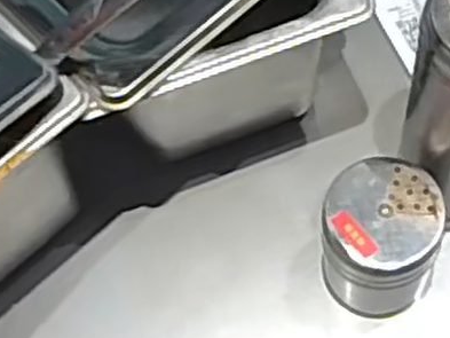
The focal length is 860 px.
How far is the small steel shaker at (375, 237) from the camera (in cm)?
51.7
